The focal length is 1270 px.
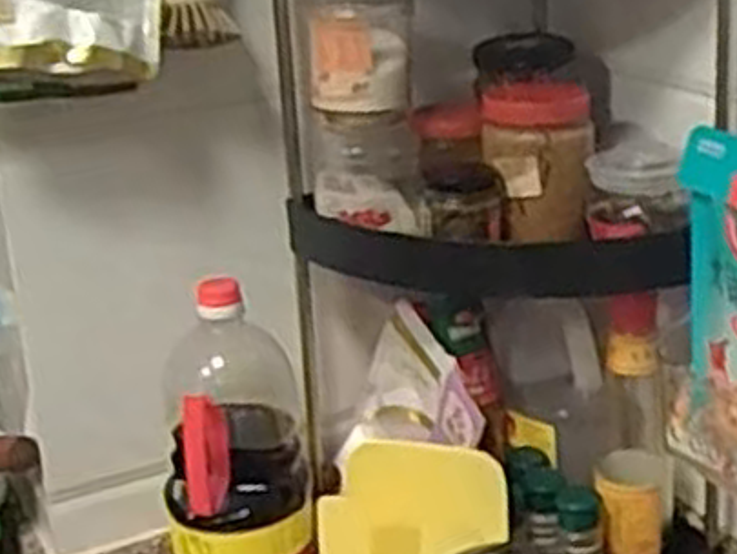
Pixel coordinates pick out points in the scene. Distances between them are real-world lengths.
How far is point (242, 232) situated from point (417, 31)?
0.759 ft

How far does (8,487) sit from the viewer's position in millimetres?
1103

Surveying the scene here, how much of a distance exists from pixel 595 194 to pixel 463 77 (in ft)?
0.676

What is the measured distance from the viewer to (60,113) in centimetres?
102.2

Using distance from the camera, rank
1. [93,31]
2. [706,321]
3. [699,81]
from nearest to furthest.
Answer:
[706,321], [93,31], [699,81]

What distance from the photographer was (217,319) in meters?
0.994

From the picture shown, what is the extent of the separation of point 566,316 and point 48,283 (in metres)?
0.435

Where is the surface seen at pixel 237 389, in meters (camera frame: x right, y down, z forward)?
(-0.105, 0.089, 1.035)

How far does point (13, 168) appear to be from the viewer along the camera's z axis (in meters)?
1.030

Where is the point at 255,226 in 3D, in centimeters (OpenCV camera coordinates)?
(-9.7, -4.4, 110.6)

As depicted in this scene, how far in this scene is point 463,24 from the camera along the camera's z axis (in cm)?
103.2

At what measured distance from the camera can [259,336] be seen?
39.65 inches

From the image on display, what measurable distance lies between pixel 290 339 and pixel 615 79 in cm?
37.8

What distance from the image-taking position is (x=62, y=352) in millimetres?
1094

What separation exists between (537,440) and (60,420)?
40.3cm

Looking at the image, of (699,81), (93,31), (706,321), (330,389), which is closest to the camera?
(706,321)

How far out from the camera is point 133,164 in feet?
3.488

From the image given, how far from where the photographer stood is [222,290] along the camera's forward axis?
978 mm

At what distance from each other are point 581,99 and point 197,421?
382 millimetres

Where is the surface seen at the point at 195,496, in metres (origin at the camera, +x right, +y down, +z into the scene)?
(-0.132, 0.168, 0.994)

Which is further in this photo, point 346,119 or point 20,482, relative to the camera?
point 20,482

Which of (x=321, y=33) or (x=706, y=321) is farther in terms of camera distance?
(x=321, y=33)
